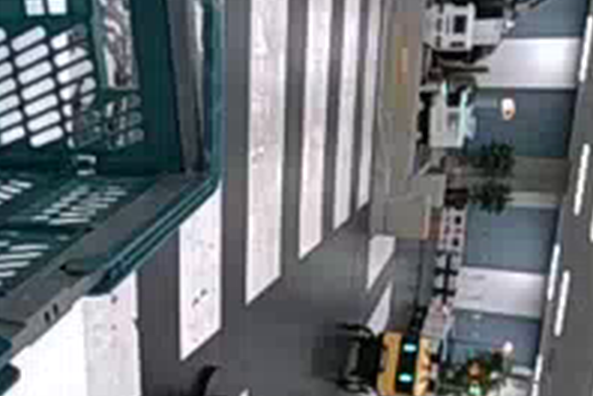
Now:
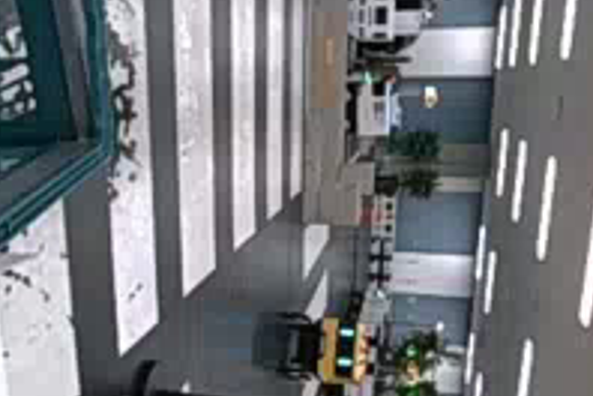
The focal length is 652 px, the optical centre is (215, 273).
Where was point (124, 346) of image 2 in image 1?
[185, 351]
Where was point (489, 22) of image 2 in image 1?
[574, 32]
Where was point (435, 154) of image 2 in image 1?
[509, 168]
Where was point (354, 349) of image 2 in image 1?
[416, 365]
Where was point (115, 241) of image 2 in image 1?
[183, 247]
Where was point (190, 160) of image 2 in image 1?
[259, 167]
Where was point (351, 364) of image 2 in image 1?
[412, 380]
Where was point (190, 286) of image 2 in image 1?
[253, 293]
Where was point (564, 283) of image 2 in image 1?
out of view
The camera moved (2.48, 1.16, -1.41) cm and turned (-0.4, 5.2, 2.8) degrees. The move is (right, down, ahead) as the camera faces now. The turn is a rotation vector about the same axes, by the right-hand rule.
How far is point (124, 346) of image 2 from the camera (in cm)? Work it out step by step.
In image 1: (185, 351)
Lens distortion: small
Corrected for the turn = (185, 351) rotated by (0.4, -5.2, -2.8) degrees = (129, 350)
Disparity in x = 129 - 124 = 5 px, too small to triangulate
Depth ≈ 259.3 cm
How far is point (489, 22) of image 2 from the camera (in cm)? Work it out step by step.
In image 1: (574, 32)
Lens distortion: small
Corrected for the turn = (574, 32) rotated by (0.4, -5.2, -2.8) degrees = (490, 22)
Disparity in x = 490 - 489 = 1 px, too small to triangulate
Depth ≈ 1279.2 cm
